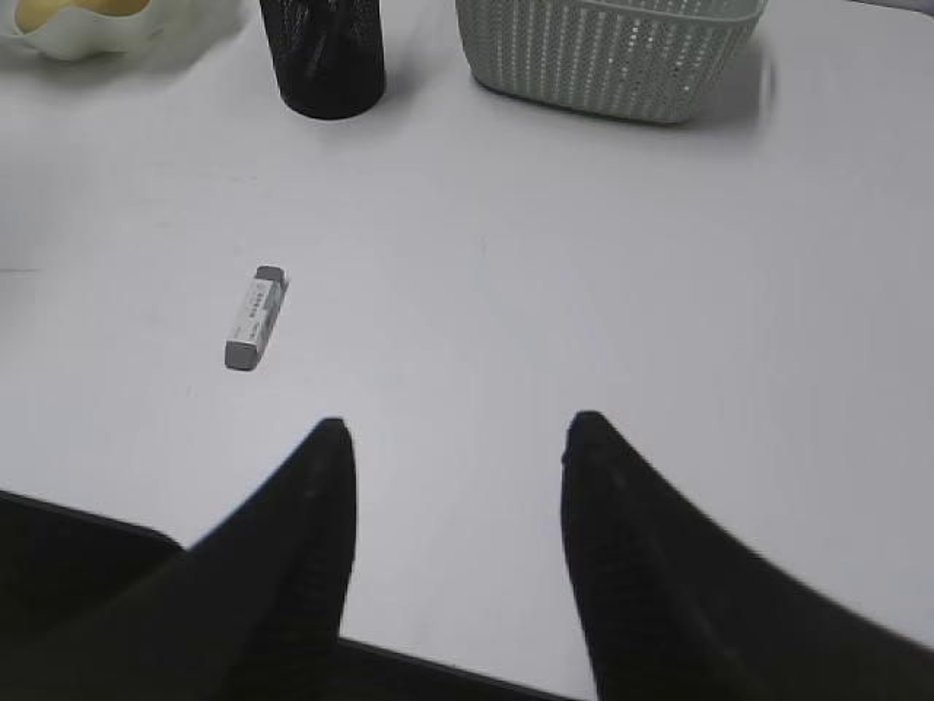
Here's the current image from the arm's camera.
What's the camera's distance to the eraser at (254, 322)?
A. 75.4 cm B. 53.5 cm C. 26.9 cm D. 37.9 cm
-> D
Please tell me the depth of the basket at (631, 59) as seen from the camera.
A. 44.8 cm B. 74.0 cm
-> A
Would you mind estimating how wide the eraser at (254, 322) is? [centimeters]
-> 1.9 cm
